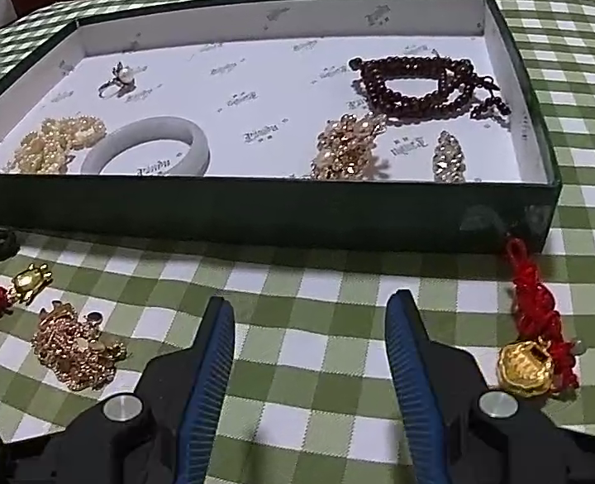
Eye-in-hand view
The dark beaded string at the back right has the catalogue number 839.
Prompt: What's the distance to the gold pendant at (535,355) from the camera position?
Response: I'd say 0.145 m.

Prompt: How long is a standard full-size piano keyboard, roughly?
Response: A standard 88-key piano keyboard is roughly 1.2 metres long.

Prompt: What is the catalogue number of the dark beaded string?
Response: Its catalogue number is 839.

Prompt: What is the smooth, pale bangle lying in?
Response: A shallow open box with dark green sides

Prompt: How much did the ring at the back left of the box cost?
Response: I can't tell what the ring cost from a photo.

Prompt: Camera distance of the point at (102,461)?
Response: I'd estimate 0.067 m.

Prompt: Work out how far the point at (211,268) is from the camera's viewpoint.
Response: Its depth is about 0.201 m.

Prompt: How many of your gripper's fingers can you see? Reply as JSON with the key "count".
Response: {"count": 2}

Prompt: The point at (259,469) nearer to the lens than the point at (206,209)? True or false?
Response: True

